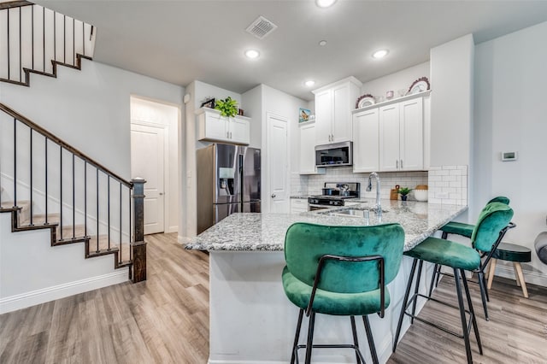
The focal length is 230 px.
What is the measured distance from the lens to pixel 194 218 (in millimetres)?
3826

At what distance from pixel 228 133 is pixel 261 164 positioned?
76cm

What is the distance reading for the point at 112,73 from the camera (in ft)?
10.8

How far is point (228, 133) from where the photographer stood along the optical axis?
3.87 m

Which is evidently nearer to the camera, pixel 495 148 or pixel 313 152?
pixel 495 148

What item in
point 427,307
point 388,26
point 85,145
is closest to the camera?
point 427,307

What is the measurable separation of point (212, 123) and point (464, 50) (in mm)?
3392

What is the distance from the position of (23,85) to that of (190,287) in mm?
3046

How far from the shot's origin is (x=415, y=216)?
187cm

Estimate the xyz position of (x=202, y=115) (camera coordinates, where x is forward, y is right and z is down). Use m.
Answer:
(3.67, -1.16, -1.07)

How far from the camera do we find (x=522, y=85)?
99.3 inches

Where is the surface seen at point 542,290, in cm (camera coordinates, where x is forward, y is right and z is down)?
(233, 277, 111)

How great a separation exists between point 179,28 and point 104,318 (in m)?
2.91

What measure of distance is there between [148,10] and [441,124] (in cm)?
343

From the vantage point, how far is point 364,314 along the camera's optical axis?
3.07 ft

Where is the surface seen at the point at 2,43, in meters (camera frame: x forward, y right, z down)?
(2.64, -3.16, -1.62)

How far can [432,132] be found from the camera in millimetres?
2824

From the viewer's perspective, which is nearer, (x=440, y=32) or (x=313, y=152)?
(x=440, y=32)

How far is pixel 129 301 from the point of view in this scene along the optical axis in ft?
7.21

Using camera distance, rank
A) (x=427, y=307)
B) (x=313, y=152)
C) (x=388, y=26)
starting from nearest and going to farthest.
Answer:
(x=427, y=307), (x=388, y=26), (x=313, y=152)

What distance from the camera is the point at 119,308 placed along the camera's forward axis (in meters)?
2.08

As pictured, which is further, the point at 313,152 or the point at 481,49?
the point at 313,152

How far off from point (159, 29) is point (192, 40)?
0.36 m
